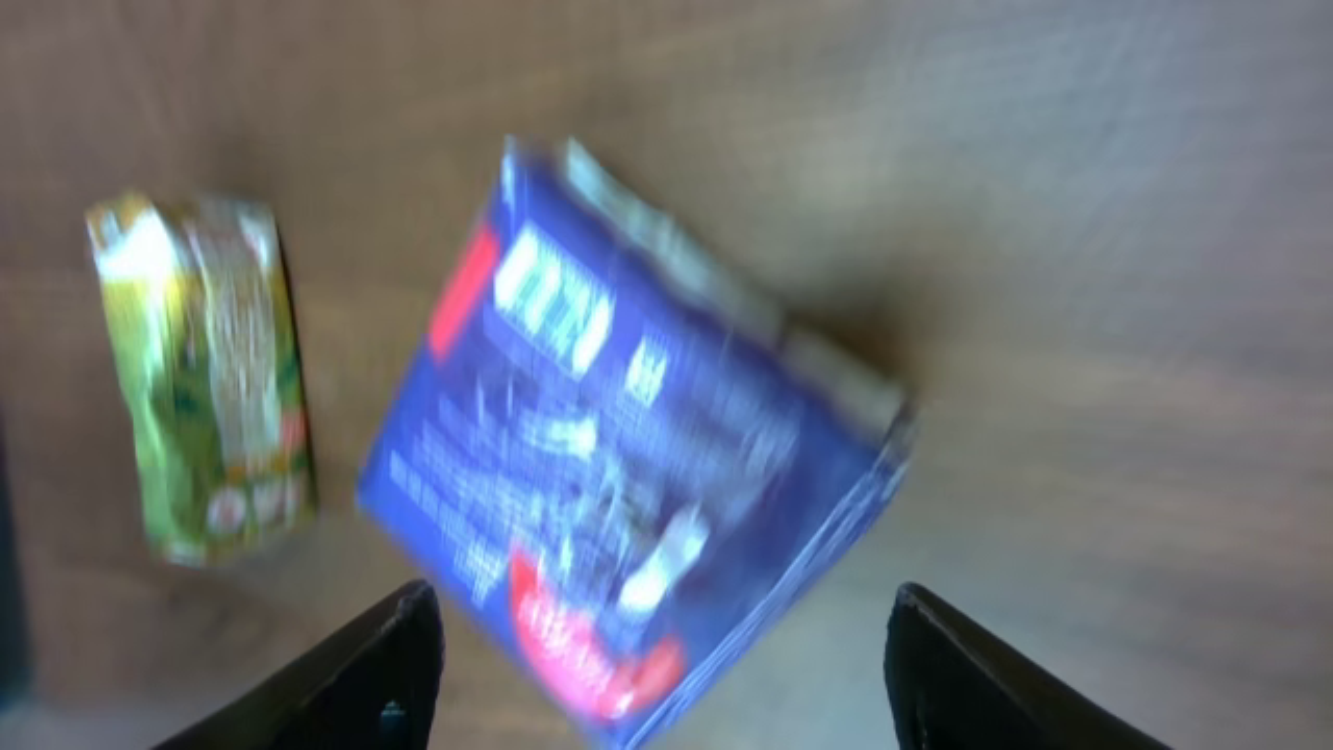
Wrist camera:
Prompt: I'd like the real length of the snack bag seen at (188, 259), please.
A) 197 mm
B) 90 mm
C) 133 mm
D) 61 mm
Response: C

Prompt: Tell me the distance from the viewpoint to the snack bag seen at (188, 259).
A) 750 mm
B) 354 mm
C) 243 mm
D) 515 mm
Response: C

